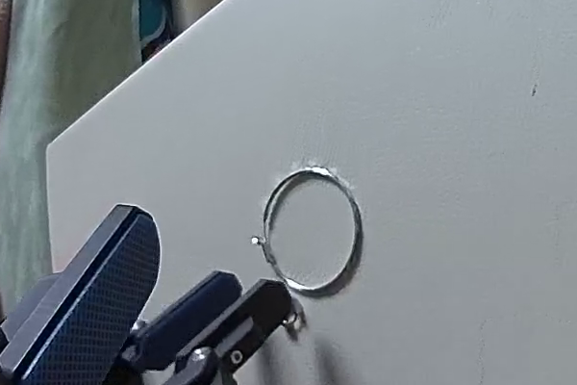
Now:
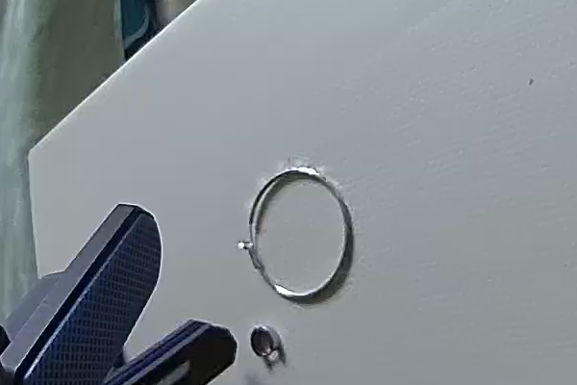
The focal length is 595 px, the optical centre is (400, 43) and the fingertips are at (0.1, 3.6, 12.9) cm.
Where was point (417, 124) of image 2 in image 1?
[427, 129]
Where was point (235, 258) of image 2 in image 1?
[251, 252]
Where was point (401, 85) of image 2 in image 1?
[412, 91]
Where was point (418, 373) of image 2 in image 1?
[425, 365]
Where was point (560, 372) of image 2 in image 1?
[561, 367]
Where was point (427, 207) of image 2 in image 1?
[434, 207]
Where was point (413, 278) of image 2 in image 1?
[420, 274]
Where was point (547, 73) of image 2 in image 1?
[551, 83]
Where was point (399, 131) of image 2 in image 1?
[409, 135]
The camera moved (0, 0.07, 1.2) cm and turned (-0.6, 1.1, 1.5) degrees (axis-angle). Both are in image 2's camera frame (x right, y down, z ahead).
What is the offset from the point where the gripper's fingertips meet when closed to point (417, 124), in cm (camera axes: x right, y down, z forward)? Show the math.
In image 1: (427, 129)
Lens distortion: small
With the camera's turn undone = (427, 129) rotated by (0.6, -1.1, -1.5) degrees = (418, 122)
Disparity in y = 122 - 124 = -2 px, too small to triangulate
Depth ≈ 20.3 cm
Right of the camera = (x - centre x) * depth / focal length = (417 - 400) * 20.3 / 595 = 0.6 cm
Down from the camera = (y - centre y) * depth / focal length = (124 - 43) * 20.3 / 595 = 2.8 cm
From the fingertips = (right, down, depth) - fingertips = (0.6, 2.8, 20.3) - (0.1, 3.6, 12.9) = (0.5, -0.8, 7.4) cm
Would the fingertips close on that exact spot? no
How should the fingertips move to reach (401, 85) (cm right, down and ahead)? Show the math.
In image 1: (412, 91)
Lens distortion: small
With the camera's turn undone = (412, 91) rotated by (0.6, -1.1, -1.5) degrees = (402, 85)
Disparity in x = 402 - 401 = 1 px, too small to triangulate
Depth ≈ 21.1 cm
Right of the camera = (x - centre x) * depth / focal length = (401 - 400) * 21.1 / 595 = 0.0 cm
Down from the camera = (y - centre y) * depth / focal length = (85 - 43) * 21.1 / 595 = 1.5 cm
From the fingertips = (right, down, depth) - fingertips = (0.0, 1.5, 21.1) - (0.1, 3.6, 12.9) = (-0.1, -2.1, 8.2) cm
Would the fingertips close on that exact spot? no
